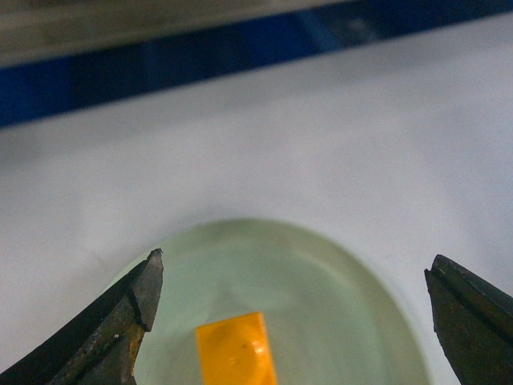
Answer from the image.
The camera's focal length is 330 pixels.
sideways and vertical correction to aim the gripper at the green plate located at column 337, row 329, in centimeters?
Approximately 3.3cm right and 8.4cm down.
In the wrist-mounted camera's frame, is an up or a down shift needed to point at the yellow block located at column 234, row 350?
Down from the camera's view.
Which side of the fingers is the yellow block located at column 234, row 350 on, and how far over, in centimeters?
About 2.1cm left.
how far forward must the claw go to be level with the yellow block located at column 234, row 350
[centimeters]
Roughly 0.6cm.
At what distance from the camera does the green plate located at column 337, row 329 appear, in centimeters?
The depth is 18.0cm.
